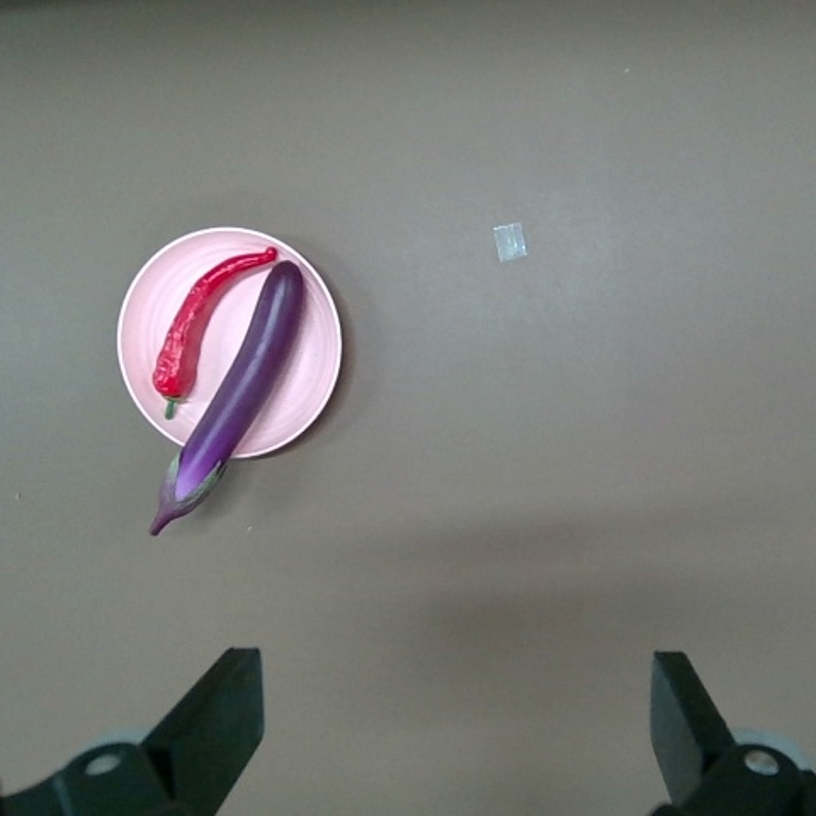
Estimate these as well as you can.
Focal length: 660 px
Q: how far to the purple eggplant from gripper tips in each direction
Report lengths in meters.
A: 0.190 left, 0.073 up, 0.389 forward
